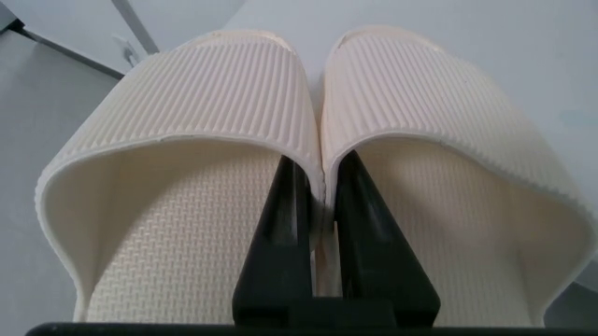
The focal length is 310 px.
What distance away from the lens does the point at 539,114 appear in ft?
0.929

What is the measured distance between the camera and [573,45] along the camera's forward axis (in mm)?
321

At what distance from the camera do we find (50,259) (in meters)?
1.181

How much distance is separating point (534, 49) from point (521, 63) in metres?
0.028

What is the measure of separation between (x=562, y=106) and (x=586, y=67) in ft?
0.209

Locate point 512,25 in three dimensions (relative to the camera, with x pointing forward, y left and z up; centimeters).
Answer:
(34.5, -24.8, 16.2)

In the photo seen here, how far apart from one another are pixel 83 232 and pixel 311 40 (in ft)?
1.030

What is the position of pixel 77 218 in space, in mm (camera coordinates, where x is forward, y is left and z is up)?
(143, 104, -25)

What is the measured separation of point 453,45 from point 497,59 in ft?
0.155

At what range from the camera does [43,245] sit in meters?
1.206

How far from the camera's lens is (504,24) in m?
0.347

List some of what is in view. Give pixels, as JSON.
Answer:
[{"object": "slippers", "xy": [206, 121]}]

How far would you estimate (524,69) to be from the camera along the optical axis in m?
0.311

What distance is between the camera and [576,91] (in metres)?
0.292

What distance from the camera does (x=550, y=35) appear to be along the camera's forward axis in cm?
33.1
